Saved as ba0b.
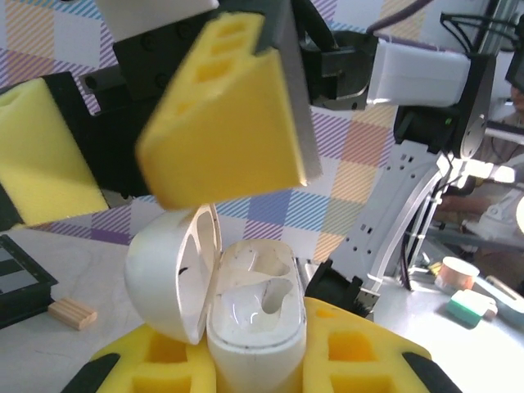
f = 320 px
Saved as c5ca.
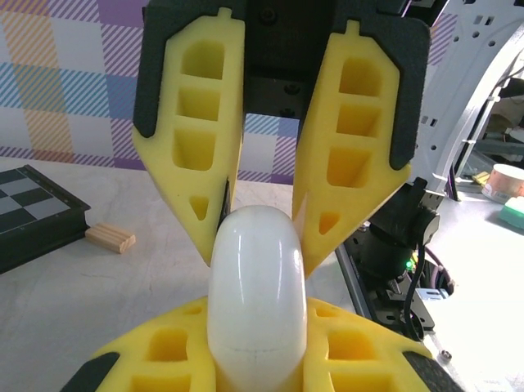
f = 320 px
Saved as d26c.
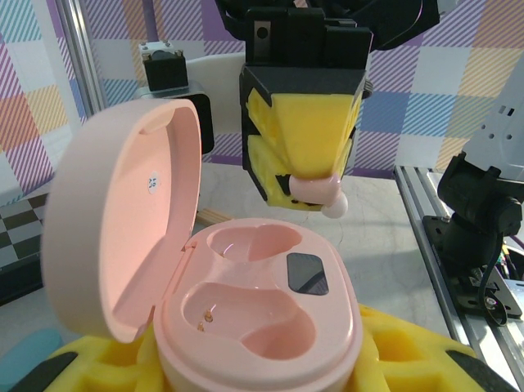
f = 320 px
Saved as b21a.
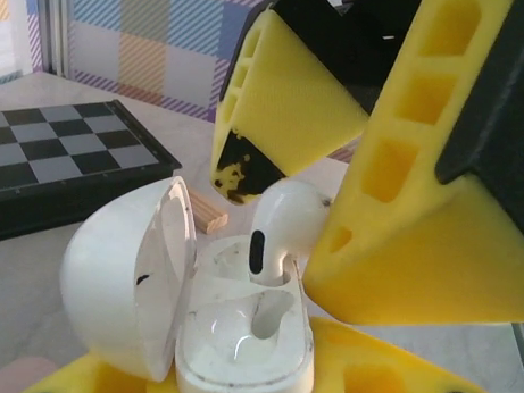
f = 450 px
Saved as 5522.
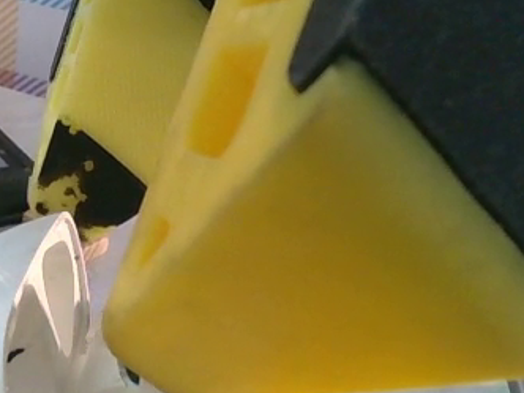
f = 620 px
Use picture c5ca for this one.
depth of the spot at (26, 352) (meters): 0.293
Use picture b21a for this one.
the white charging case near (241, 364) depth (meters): 0.060
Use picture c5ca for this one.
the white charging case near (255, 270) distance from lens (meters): 0.061
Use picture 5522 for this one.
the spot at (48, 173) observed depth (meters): 0.119
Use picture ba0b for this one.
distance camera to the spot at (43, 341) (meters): 0.409
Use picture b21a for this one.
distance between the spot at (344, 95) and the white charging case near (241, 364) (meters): 0.116
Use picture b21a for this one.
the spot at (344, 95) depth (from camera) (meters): 0.156
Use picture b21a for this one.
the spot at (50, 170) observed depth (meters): 0.415
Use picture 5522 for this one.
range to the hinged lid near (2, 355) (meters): 0.052
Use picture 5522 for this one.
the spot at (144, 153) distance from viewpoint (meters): 0.129
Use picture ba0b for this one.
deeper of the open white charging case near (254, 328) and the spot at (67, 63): spot at (67, 63)
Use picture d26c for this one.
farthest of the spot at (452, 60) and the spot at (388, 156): spot at (388, 156)
